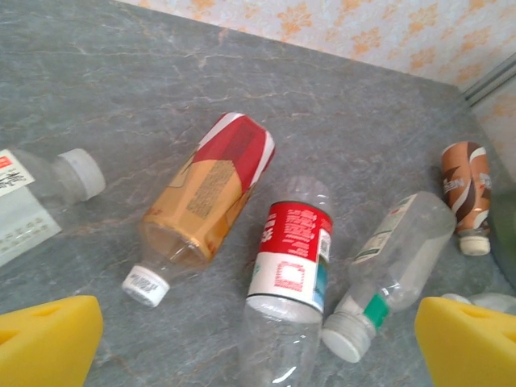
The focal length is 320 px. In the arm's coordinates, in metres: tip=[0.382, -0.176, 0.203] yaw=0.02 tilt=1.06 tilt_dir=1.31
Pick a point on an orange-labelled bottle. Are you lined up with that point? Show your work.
Orange-labelled bottle: at (205, 189)
Spot straight below the gripper: (154, 355)
Gap right in the image ≈ 0.011 m
Gap up in the image ≈ 0.113 m
Image right, in the arm's axes = (cos(yaw), sin(yaw)) = (cos(0.02), sin(0.02)) = (1.000, 0.020)
Image up, in the arm's axes = (-sin(yaw), cos(yaw)) = (-0.020, 1.000)
Move = gap right · image right + gap up · image up = 0.011 · (1.000, 0.020) + 0.113 · (-0.020, 1.000) = (0.009, 0.113) m
Target = tip + move = (0.382, -0.176) + (0.009, 0.113) = (0.391, -0.063) m
Length of the move = √(0.009² + 0.113²) = 0.113 m
Lined up (within 0.02 m)? 0.113 ≥ 0.02, so no
